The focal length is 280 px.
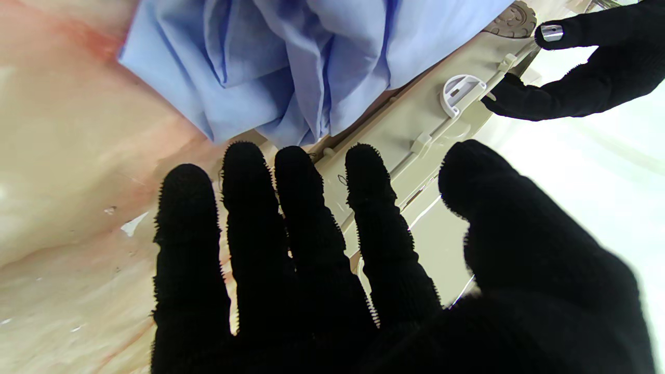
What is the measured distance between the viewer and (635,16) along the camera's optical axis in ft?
0.647

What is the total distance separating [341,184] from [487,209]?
0.138 m

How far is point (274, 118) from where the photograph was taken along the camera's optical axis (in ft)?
0.440

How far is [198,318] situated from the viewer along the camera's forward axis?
0.087 meters

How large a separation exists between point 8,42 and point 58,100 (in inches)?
0.79

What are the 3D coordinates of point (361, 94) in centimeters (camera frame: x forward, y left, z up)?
(12.4, -1.2, 4.0)

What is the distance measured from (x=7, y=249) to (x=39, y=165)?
0.044m

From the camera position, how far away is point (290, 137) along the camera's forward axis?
0.140m

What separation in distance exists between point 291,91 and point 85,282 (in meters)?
0.155

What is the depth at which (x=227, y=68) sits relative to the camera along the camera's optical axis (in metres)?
0.102

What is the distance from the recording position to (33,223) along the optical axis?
0.111 m

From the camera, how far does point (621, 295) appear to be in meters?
0.050

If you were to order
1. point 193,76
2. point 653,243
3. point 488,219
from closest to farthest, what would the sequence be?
point 488,219, point 193,76, point 653,243

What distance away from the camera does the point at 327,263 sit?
0.099 m

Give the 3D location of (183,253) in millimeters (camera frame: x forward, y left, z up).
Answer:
(95, 51, -23)

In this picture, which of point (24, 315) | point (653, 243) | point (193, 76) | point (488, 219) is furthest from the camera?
point (653, 243)

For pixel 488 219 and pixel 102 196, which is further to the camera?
pixel 102 196

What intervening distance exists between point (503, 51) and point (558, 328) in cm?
25.5

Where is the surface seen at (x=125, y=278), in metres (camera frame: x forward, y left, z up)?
(0.178, 0.132, -0.058)

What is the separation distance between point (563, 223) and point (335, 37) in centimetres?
8.0

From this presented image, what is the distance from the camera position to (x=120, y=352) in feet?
0.806

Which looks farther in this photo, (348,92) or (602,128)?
(602,128)

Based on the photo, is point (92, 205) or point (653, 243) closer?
point (92, 205)
